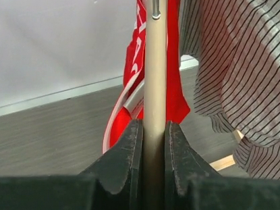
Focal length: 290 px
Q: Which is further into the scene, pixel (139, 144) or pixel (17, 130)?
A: pixel (17, 130)
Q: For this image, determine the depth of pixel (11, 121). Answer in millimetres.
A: 637
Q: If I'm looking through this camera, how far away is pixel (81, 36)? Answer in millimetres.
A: 544
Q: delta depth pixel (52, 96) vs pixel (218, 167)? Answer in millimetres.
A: 88
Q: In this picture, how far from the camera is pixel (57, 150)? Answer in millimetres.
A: 612
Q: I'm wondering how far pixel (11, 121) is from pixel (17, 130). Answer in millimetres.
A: 27
